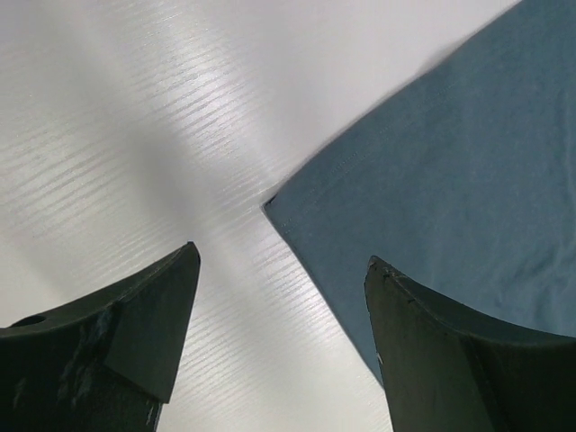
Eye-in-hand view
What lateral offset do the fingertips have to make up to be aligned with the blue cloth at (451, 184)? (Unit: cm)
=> Close to 11.8 cm right.
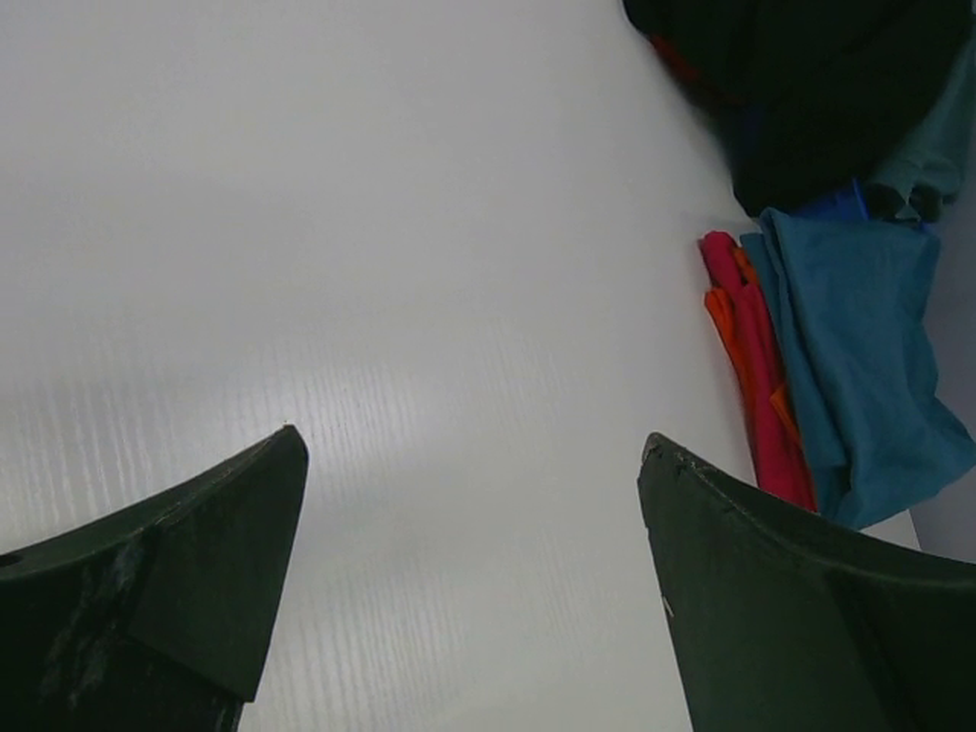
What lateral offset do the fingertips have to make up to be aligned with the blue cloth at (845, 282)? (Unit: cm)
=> Close to 28.1 cm right.
